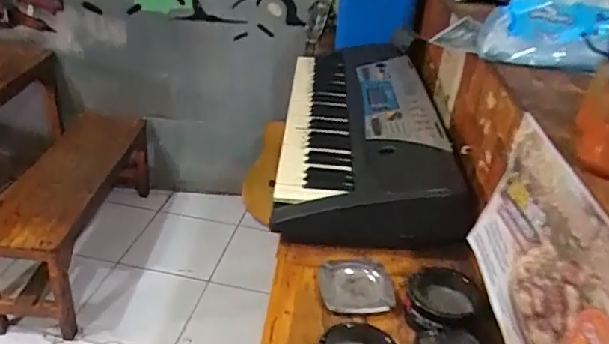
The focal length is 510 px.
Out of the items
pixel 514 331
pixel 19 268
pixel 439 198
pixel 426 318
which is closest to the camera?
pixel 514 331

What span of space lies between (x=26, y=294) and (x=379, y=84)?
1.299m

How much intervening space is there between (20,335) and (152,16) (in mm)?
1418

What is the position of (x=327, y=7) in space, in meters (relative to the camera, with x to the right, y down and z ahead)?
(0.105, -0.762, 2.356)

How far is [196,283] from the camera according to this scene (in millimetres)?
2064

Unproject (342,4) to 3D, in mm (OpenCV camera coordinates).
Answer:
(148, -657, 1997)

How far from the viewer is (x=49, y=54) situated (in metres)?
2.224

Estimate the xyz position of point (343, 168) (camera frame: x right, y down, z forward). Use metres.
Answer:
(0.077, -0.008, 1.026)

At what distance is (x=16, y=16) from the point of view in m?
2.187

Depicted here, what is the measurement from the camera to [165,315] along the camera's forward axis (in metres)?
1.972

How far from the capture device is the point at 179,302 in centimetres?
201.4

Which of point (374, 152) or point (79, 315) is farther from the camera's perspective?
point (79, 315)

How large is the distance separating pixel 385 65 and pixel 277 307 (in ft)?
2.774

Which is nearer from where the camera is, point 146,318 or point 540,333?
point 540,333

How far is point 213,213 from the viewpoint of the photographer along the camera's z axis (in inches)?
95.92

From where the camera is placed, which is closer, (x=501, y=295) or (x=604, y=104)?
(x=604, y=104)

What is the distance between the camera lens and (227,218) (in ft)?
7.894

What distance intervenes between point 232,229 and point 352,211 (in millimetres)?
1576

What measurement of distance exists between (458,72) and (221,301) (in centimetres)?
133.1

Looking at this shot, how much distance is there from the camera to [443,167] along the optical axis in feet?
3.226

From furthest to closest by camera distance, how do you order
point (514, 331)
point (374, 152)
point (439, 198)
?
1. point (374, 152)
2. point (439, 198)
3. point (514, 331)

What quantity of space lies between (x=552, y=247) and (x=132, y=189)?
7.180 feet

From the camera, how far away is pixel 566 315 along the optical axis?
1.672 feet
